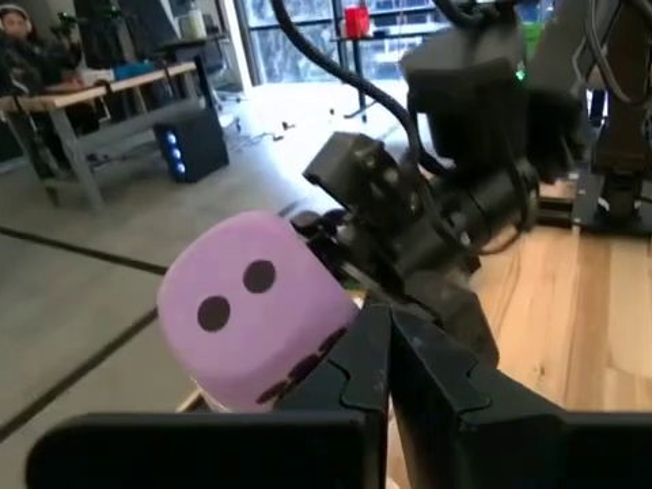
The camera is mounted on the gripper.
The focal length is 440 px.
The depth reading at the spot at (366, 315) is 0.10 m.
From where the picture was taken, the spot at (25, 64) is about 3.21 m away.
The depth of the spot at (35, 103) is 3.03 m.
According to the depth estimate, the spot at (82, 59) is 3.50 m from the camera.
